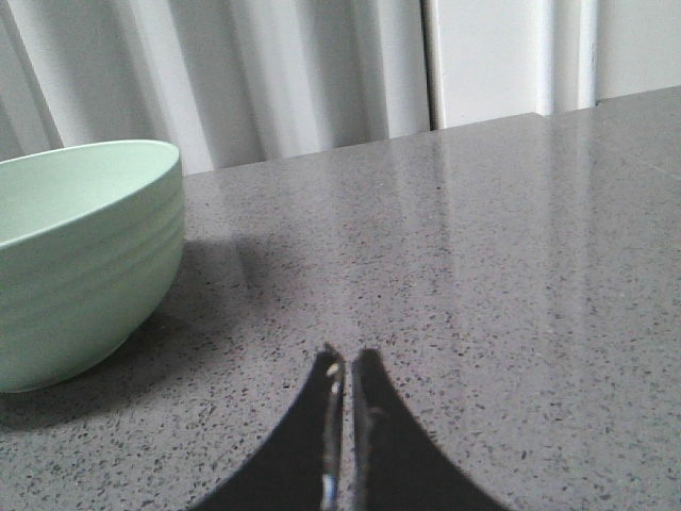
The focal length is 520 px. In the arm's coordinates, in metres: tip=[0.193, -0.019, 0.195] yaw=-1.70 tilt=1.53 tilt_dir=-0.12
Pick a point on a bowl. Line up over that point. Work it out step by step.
Bowl: at (80, 257)
Where the gripper would land: below the image
Offset right in the image ≈ -0.113 m
Offset up in the image ≈ 0.109 m
Image right, in the arm's axes = (cos(yaw), sin(yaw)) = (cos(-1.70), sin(-1.70)) = (-0.129, -0.992)
Image up, in the arm's axes = (-sin(yaw), cos(yaw)) = (0.992, -0.129)
Move = offset right · image right + offset up · image up = -0.113 · (-0.129, -0.992) + 0.109 · (0.992, -0.129) = (0.123, 0.098) m
Target = tip + move = (0.193, -0.019) + (0.123, 0.098) = (0.316, 0.079) m
Length of the move = √(0.123² + 0.098²) = 0.157 m
Already lined up (within 0.02 m)? 0.157 ≥ 0.02, so no
